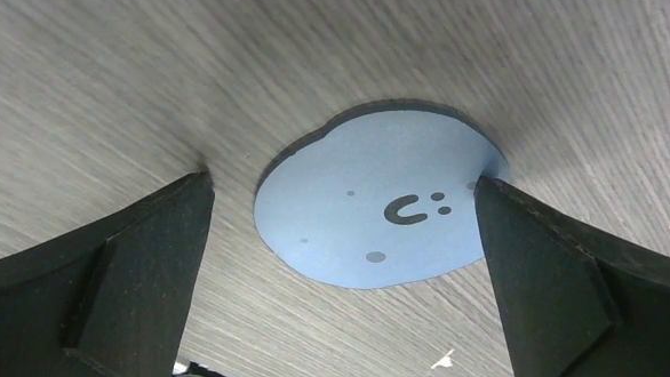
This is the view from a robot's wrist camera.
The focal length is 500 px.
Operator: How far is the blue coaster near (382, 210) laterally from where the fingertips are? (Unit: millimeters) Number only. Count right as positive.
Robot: 13
